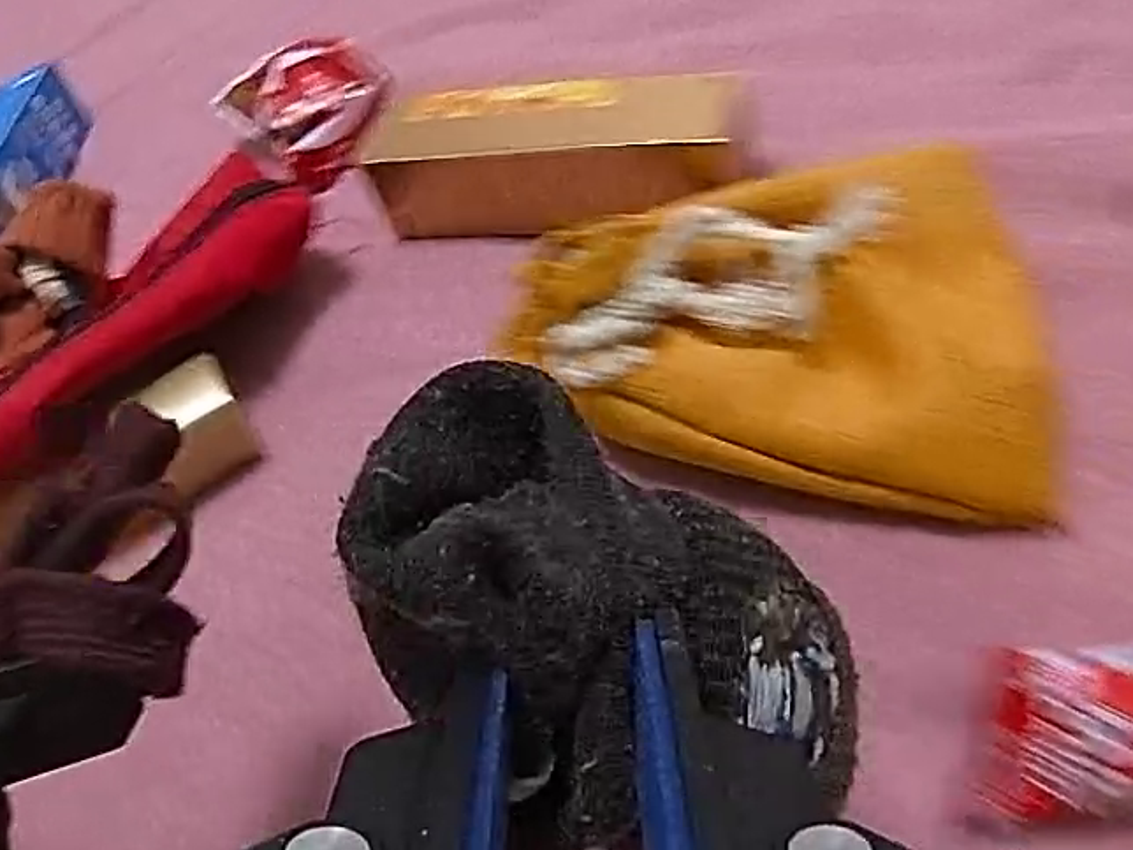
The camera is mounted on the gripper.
Q1. If something is placed just right of the crumpled red-white wrapper in the picture, is it on the side of the crumpled red-white wrapper that faces the black balled sock located at (551, 569)? Answer in JSON.
A1. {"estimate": "yes"}

Q2. If you guide a person facing the camera toward the crumpled red-white wrapper by clock directions, with 12 straight ahead, is it closer to 9 o'clock or 3 o'clock? Answer in JSON.
A2. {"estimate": "3 o'clock"}

Q3. Plotting raw top-origin pixel (x, y) centers on a standard y-up chart, which point sits nearer the chart's bottom, the crumpled red-white wrapper or the black balled sock located at (551, 569)? Answer in JSON.
A3. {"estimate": "the crumpled red-white wrapper"}

